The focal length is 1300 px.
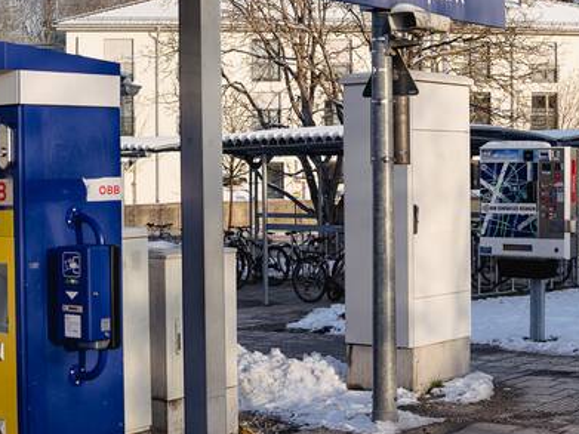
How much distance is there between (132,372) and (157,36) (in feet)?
78.3

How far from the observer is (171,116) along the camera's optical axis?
45208mm

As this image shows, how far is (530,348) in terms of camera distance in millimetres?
12745

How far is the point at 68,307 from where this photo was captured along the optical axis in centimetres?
443

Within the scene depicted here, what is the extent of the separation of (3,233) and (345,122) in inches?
233

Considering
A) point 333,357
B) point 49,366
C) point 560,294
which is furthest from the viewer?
point 560,294

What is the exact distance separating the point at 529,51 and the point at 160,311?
19.6 metres

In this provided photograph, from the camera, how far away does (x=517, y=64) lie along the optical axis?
2605 cm

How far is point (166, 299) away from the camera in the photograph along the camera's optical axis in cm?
769

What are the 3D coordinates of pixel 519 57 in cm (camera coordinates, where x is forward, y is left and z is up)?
(2611, -458, 319)

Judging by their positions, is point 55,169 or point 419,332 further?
point 419,332

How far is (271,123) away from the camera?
30.4m

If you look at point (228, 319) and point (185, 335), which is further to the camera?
point (228, 319)

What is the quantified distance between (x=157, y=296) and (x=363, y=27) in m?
18.9

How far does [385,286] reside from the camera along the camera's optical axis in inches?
348

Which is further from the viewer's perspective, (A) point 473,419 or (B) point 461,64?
(B) point 461,64

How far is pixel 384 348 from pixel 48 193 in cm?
462

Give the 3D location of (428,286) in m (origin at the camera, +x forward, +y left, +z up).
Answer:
(10.07, -1.08, -0.54)

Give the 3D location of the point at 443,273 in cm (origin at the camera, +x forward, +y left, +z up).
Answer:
(1027, -122, -44)

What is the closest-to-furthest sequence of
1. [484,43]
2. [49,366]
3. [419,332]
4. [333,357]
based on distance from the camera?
1. [49,366]
2. [419,332]
3. [333,357]
4. [484,43]

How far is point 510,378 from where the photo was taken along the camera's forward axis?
1093 centimetres

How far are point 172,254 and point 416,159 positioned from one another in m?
2.81

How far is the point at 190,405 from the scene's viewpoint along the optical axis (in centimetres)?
473
